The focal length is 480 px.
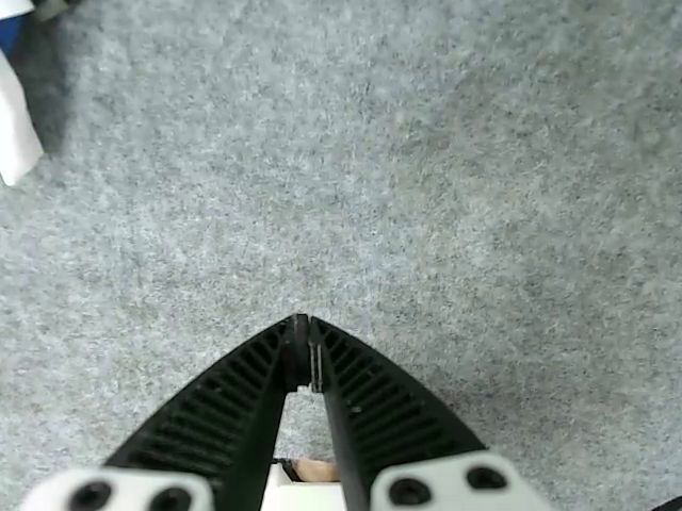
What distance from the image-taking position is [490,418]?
227mm

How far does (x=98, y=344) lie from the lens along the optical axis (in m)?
0.21

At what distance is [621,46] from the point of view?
0.16 m

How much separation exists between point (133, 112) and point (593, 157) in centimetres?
16.3

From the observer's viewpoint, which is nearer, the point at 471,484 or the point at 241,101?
the point at 471,484

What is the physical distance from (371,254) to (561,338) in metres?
0.09

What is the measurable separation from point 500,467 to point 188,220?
0.14 metres

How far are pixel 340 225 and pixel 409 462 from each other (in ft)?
0.38

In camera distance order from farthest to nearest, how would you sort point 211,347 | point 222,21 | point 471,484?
point 211,347 > point 222,21 > point 471,484

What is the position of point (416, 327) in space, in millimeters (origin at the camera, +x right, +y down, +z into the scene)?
(38, 33, 207)

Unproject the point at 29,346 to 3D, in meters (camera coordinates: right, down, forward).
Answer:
(-0.132, 0.042, 0.215)

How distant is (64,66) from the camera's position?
0.16 metres

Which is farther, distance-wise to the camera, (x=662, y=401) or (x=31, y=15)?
(x=662, y=401)

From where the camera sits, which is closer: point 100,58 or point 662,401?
point 100,58

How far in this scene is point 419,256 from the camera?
192 mm

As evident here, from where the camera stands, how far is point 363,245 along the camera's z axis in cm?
19.0

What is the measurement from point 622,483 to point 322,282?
189mm

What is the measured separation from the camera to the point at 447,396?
0.730ft

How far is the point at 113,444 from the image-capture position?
240 mm

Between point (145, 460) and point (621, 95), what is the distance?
0.582ft

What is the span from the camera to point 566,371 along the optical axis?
0.21 m

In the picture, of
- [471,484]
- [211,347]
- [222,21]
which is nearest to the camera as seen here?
[471,484]

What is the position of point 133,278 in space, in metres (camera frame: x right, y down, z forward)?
(-0.079, 0.011, 0.198)
